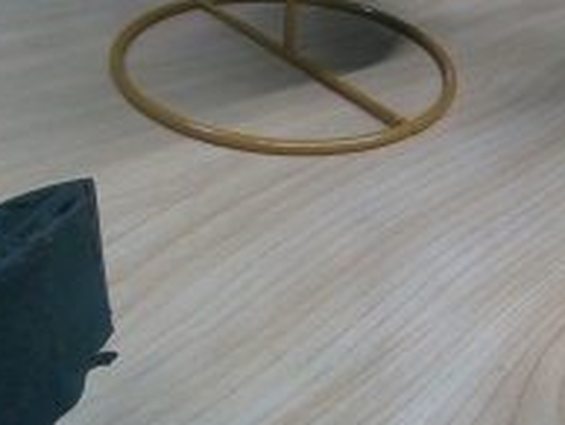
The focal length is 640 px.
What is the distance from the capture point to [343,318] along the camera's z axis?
18.1 centimetres

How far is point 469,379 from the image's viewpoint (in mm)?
165

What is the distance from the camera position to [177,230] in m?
0.207

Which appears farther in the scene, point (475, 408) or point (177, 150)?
point (177, 150)

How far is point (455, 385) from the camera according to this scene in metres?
0.164

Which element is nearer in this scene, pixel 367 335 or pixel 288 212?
pixel 367 335

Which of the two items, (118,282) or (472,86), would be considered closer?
(118,282)

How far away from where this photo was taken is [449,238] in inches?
8.22

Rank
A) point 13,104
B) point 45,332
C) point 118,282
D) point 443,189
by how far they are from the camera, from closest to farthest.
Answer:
point 45,332
point 118,282
point 443,189
point 13,104

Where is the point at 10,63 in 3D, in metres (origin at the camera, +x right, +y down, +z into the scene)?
(-0.118, -0.065, 0.287)

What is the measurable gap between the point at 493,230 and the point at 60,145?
15.8cm

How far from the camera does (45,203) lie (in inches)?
3.36

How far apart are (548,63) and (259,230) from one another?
0.207 meters

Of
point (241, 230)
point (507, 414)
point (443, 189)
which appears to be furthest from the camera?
point (443, 189)

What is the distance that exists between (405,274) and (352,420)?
0.055 meters

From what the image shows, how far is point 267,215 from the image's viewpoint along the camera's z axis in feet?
0.704

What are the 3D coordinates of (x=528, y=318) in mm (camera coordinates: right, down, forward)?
(73, 31, 182)

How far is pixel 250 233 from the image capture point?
20.7 cm

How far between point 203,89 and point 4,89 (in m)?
0.079

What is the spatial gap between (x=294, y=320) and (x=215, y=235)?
42 millimetres

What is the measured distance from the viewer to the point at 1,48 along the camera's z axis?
298mm

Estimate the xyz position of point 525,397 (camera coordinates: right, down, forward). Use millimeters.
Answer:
(63, 48, 162)

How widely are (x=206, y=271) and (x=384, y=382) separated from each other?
0.063m
